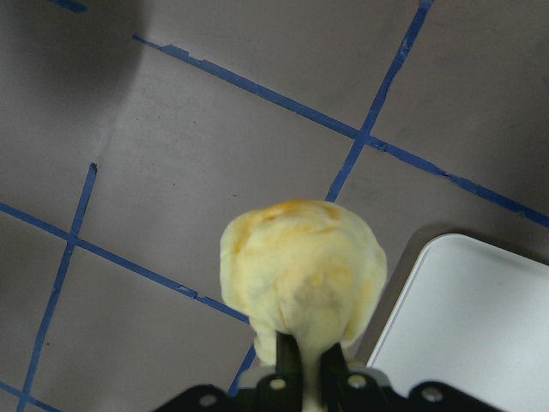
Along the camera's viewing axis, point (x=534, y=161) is 381 mm out.
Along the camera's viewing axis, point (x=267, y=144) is 405 mm out.
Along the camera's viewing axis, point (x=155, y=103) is 407 mm out.
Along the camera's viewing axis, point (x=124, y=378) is 495 mm out.
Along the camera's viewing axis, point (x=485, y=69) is 366 mm out.
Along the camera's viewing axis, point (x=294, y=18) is 374 mm out.
